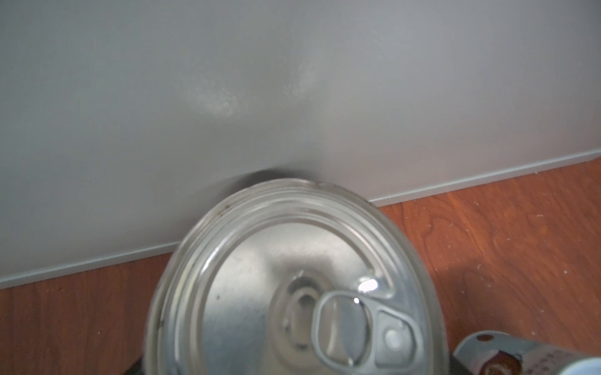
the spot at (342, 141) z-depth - 93 millimetres
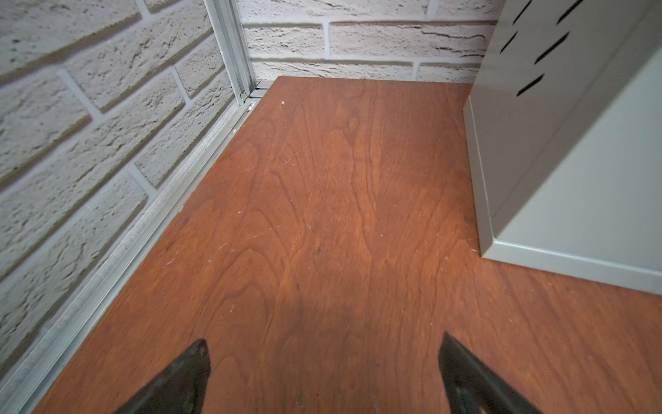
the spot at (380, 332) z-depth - 154 millimetres
